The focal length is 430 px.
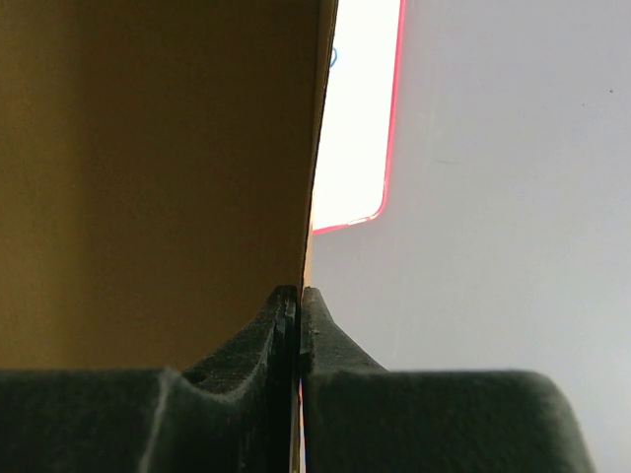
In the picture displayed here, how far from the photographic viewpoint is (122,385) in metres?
0.03

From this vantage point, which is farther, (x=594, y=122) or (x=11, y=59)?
(x=594, y=122)

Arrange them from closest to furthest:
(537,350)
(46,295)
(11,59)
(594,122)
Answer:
1. (11,59)
2. (46,295)
3. (594,122)
4. (537,350)

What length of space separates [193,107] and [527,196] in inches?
17.99

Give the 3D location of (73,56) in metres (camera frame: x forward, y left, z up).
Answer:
(0.176, 0.101, 0.075)

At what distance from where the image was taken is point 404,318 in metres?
0.60

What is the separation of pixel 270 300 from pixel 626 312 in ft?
1.96

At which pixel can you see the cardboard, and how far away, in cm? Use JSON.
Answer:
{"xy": [91, 148], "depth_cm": 18.3}

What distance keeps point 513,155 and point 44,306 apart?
490 mm

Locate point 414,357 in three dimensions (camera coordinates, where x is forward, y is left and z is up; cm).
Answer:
(62.0, -14.4, -17.5)

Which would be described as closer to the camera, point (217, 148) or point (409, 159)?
point (217, 148)

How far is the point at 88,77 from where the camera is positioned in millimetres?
179

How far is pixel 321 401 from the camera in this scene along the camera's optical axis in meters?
0.03

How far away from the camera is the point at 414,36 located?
478 millimetres

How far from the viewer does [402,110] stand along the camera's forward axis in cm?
50.6

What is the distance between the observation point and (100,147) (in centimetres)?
18.4

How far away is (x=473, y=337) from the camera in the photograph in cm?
59.0

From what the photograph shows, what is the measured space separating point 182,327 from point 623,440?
0.70 metres
